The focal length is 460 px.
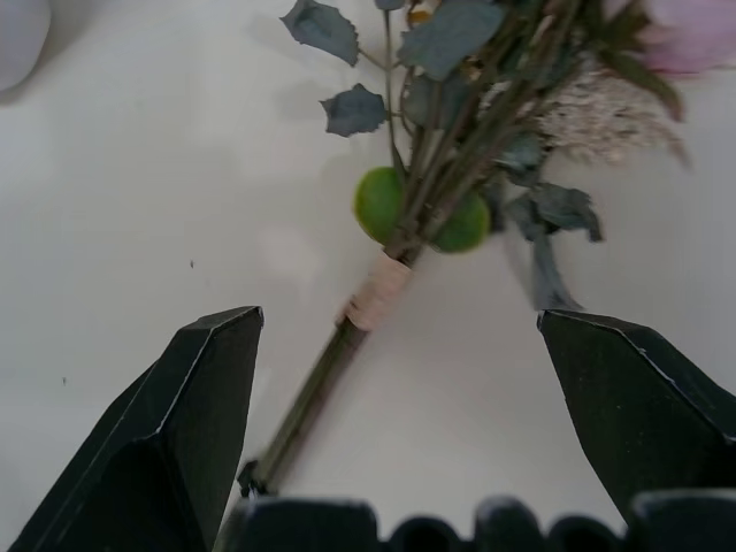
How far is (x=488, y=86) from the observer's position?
0.163 metres

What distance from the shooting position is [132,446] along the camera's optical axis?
5.7cm

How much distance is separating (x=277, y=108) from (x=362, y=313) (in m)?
0.098

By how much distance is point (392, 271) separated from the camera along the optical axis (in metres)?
0.165

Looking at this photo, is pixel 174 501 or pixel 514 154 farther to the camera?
pixel 514 154

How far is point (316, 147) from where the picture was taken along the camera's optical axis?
19.4cm

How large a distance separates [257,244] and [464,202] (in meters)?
0.084

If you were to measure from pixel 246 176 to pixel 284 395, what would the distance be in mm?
92

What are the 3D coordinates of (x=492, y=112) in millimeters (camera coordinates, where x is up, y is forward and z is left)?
(59, 164, -47)

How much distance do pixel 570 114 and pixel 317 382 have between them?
0.466ft

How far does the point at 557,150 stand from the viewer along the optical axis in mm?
197

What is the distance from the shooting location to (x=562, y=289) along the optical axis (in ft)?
0.601

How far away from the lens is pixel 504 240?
0.190m

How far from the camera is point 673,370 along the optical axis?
0.221 feet

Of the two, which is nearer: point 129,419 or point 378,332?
point 129,419

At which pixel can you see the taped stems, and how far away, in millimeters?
[377,290], 166 millimeters

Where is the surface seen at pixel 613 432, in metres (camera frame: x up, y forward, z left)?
(-0.027, 0.077, -0.043)
